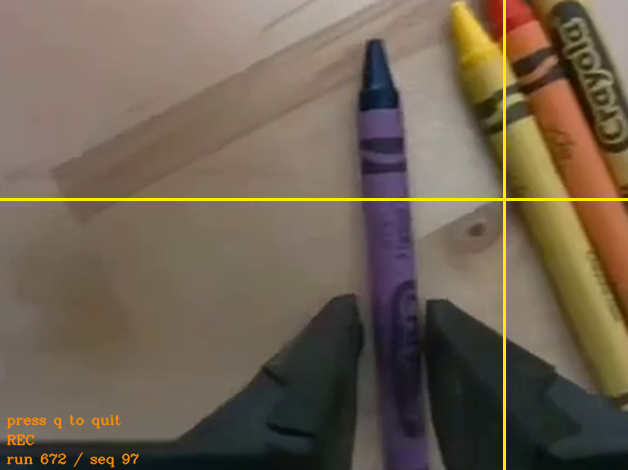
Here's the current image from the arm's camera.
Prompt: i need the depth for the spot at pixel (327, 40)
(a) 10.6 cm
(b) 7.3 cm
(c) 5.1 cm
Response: (a)

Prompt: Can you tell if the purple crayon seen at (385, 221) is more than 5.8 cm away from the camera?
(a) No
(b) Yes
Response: (b)

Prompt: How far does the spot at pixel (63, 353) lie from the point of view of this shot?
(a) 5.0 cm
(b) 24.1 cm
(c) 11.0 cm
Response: (c)

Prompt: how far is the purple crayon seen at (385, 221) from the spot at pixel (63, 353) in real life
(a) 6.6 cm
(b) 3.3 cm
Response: (a)

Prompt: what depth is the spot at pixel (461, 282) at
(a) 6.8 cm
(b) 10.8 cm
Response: (b)

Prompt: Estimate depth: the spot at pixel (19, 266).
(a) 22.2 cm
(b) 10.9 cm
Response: (b)

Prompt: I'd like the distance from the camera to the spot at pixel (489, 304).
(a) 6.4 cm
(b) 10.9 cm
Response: (b)

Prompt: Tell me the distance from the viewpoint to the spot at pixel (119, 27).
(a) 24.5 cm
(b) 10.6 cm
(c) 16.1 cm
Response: (b)

